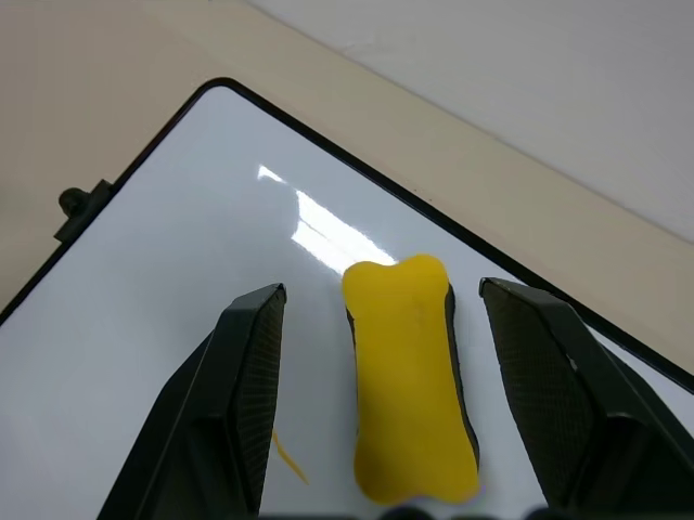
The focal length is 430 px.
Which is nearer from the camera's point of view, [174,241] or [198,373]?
[198,373]

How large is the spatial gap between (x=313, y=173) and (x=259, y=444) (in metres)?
0.123

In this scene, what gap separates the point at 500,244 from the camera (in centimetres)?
16.4

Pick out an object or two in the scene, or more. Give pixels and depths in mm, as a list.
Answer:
- yellow eraser (411, 375): 132 mm

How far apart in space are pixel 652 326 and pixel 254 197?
15.4 centimetres

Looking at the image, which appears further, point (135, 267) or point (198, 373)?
point (135, 267)

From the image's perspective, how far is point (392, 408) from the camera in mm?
130

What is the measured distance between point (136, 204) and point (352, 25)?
0.136 m

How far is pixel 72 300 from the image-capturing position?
182 millimetres

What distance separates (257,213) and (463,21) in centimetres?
13.3

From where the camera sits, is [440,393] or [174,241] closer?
[440,393]

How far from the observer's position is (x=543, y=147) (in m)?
0.178

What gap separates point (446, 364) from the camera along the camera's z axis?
0.133 m

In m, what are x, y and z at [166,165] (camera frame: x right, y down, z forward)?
(-0.078, -0.043, 0.190)

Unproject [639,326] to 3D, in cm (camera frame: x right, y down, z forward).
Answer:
(10.3, 2.3, 14.6)

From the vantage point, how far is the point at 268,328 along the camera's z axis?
86 millimetres

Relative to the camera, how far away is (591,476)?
0.213 ft

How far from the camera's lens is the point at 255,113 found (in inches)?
7.58
